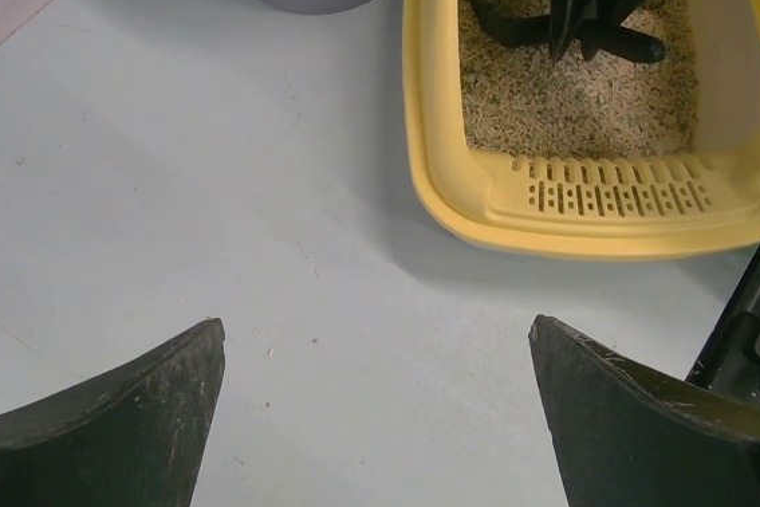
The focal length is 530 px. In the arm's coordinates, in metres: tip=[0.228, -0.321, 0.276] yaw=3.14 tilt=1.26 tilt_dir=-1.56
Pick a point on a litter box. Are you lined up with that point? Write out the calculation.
Litter box: pixel (719, 196)
Spot straight below the gripper: (397, 418)
Gap right in the image ≈ 0.218 m
Gap up in the image ≈ 0.129 m
Image right, in the arm's axes = (cos(yaw), sin(yaw)) = (cos(3.14), sin(3.14)) = (-1.000, 0.002)
Image up, in the arm's axes = (-sin(yaw), cos(yaw)) = (-0.002, -1.000)
Move = gap right · image right + gap up · image up = 0.218 · (-1.000, 0.002) + 0.129 · (-0.002, -1.000) = (-0.218, -0.129) m
Goal = tip + move = (0.228, -0.321) + (-0.218, -0.129) = (0.010, -0.450) m
Distance to move = √((-0.218)² + (-0.129)²) = 0.253 m
Lined up (within 0.02 m)? 0.253 ≥ 0.02, so no
